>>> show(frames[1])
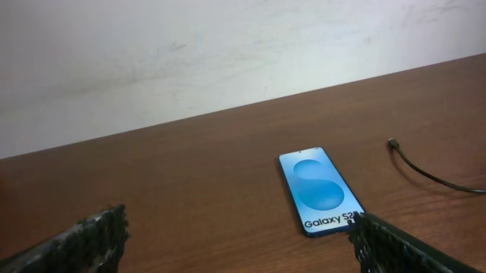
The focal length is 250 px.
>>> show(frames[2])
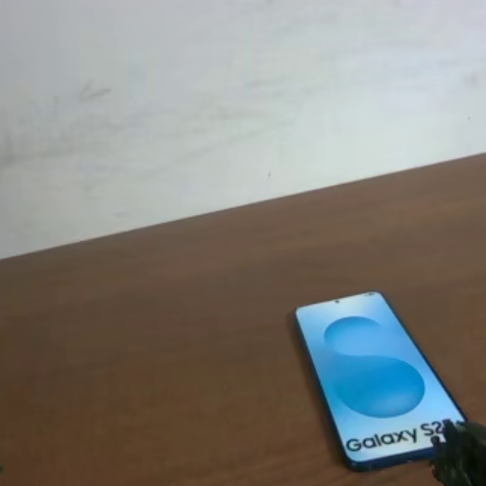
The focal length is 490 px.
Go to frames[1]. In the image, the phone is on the right.
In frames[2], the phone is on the right.
